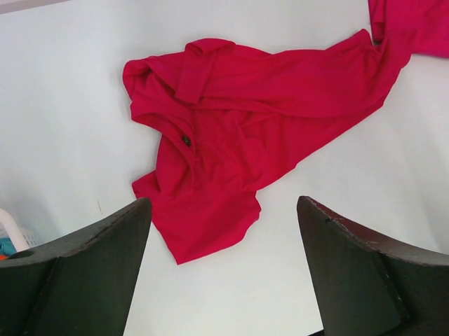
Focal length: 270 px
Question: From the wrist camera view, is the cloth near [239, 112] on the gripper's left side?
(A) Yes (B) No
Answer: (B) No

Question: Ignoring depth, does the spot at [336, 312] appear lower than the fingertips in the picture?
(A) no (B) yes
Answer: (B) yes

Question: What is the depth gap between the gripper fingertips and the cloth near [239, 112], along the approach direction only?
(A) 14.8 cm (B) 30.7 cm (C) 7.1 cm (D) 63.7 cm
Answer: (B) 30.7 cm

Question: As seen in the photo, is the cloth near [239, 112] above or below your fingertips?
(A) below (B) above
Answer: (B) above

